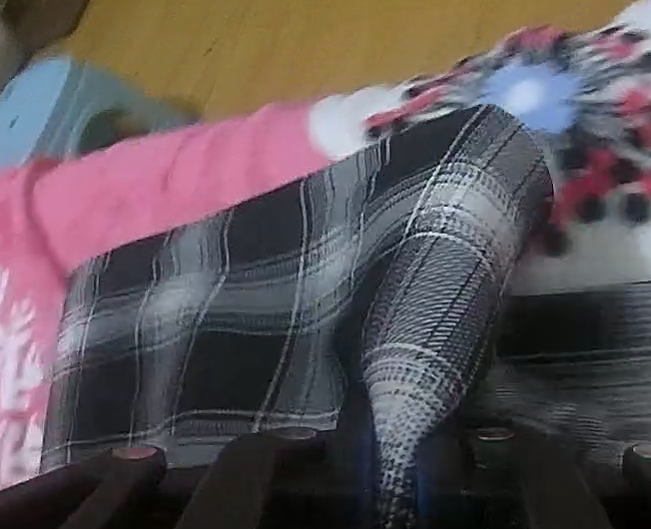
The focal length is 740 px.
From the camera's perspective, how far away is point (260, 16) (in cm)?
130.8

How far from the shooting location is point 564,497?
71mm

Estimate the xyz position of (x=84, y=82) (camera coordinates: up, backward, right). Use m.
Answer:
(0.271, -1.067, -0.372)

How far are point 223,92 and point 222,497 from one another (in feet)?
4.09

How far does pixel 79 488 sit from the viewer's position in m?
0.08

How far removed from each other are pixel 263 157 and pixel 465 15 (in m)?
0.79

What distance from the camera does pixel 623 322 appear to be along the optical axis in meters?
0.16

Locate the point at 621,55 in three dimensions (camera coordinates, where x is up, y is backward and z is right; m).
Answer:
(0.067, -0.220, 0.095)

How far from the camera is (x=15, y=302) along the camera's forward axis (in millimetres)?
379

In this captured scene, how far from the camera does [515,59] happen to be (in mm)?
260

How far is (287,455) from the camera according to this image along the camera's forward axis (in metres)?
0.09

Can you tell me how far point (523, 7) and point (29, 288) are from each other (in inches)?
31.45

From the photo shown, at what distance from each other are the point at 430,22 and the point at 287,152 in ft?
2.65

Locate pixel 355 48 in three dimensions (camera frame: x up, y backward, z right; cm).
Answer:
(33.1, -110.7, 4.4)

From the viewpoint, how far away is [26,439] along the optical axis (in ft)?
1.07

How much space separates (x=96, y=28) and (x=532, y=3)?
1182mm

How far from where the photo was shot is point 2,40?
1818 mm

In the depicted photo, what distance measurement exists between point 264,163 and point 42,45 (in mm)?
1809
